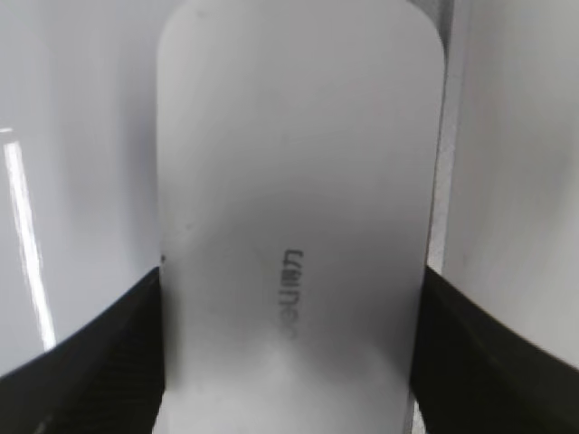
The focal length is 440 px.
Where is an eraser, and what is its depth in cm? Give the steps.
Location: (298, 208)
Endpoints: (160, 217), (429, 217)
Size in pixels = 429 − 160 = 269 px
Actual size ≈ 6.0 cm
Distance = focal length × actual size / size in pixels = 440 × 6.0 / 269 = 9.8 cm
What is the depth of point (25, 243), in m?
0.140
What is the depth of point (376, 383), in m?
0.108
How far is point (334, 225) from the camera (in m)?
0.099
